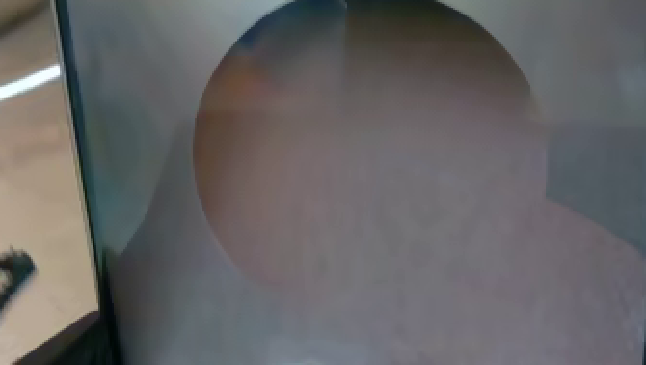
Query: how far away is point (301, 228) from the camera in this shot
Answer in a sentence.
Result: Looking through the camera, point (301, 228) is about 8.7 centimetres away.
Query: quick q: point (105, 64) under 7 centimetres from the cam?
Result: No
Query: What's the range from the camera to point (353, 201)? Answer in a sentence.
Result: The distance from the camera to point (353, 201) is 8.5 centimetres.
Query: How far apart, point to point, are point (220, 244) and point (105, 64)? Answer in a sentence.
Result: The straight-line distance between point (220, 244) and point (105, 64) is 2.8 centimetres.
Query: What's the straight distance from point (301, 228) over to point (323, 338)? Answer in a sentence.
Result: The segment joining point (301, 228) and point (323, 338) has a length of 1.7 centimetres.
Query: I'd like the distance from the camera to point (220, 244). Answer in a sentence.
Result: Point (220, 244) has a depth from the camera of 8.9 centimetres.
Query: Taking depth into account, what's the distance between point (159, 302) and point (353, 201)? Answer in a sentence.
Result: Point (159, 302) and point (353, 201) sit about 3.1 centimetres from each other.
